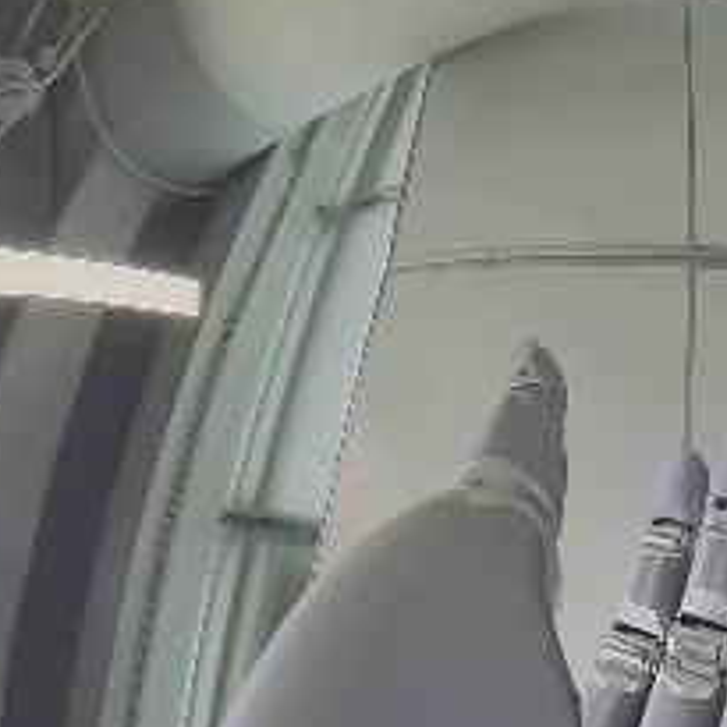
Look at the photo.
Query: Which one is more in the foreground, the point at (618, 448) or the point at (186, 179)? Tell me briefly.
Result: the point at (618, 448)
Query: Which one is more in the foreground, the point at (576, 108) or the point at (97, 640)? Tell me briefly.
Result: the point at (576, 108)
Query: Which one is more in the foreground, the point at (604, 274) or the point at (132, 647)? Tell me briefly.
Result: the point at (604, 274)
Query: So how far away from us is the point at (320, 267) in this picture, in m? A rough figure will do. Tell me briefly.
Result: Maybe 2.2 m.
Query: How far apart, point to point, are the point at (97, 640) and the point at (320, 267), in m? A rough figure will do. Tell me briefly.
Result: About 1.5 m apart.
